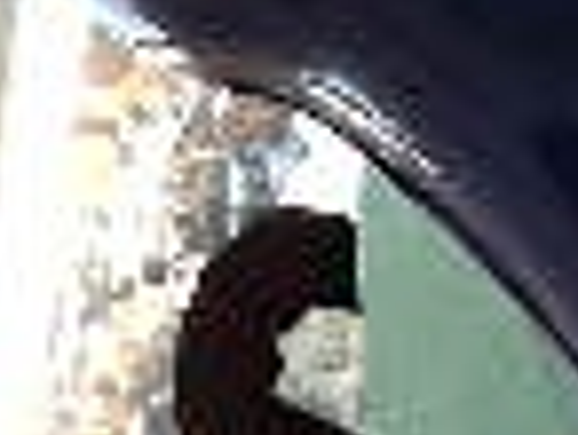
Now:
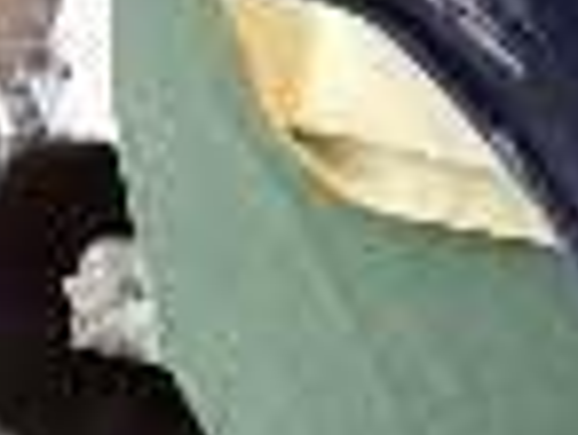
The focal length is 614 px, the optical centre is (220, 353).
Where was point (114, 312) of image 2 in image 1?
[320, 375]
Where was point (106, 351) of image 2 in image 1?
[307, 410]
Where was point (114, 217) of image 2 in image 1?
[338, 286]
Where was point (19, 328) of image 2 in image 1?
[224, 373]
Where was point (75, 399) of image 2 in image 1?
out of view
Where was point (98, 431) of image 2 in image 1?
out of view
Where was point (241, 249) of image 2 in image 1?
[453, 325]
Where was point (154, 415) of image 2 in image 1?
out of view
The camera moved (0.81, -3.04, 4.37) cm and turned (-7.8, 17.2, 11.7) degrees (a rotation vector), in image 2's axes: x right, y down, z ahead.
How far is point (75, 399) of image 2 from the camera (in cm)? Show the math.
Match in image 1: out of view, so can't triangulate
Estimated depth ≈ 80.1 cm
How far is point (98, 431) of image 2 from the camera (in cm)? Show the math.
Match in image 1: out of view, so can't triangulate
Estimated depth ≈ 79.0 cm
